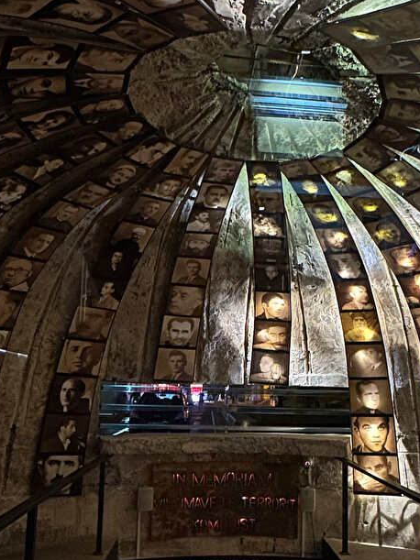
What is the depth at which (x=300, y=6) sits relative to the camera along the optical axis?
363cm

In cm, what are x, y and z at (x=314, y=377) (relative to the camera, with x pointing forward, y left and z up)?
(864, -166, -155)

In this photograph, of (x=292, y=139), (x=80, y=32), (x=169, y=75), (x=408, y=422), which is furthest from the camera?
(x=408, y=422)

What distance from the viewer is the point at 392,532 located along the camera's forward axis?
7418 mm

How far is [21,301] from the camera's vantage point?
7660 mm

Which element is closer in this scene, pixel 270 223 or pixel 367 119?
pixel 367 119

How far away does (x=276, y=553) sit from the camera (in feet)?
25.1

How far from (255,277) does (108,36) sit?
493 cm

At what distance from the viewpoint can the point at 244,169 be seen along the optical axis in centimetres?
719

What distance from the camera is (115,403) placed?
835cm

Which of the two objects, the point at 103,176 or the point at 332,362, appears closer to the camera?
the point at 103,176

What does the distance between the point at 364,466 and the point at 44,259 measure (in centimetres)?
537

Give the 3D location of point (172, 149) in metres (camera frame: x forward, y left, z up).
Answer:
(6.37, 0.39, 1.42)

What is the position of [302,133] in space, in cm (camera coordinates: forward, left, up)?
(598, -99, 154)

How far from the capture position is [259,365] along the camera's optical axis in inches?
343

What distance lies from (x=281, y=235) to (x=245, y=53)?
386cm

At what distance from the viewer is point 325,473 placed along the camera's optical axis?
25.9 feet

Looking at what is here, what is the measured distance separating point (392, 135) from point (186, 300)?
4.03m

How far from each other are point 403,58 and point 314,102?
4.16 feet

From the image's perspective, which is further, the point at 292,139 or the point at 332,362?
the point at 332,362

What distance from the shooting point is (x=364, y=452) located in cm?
799

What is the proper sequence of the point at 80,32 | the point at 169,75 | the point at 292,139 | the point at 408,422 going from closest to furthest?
the point at 80,32, the point at 169,75, the point at 292,139, the point at 408,422

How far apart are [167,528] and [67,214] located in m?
4.57
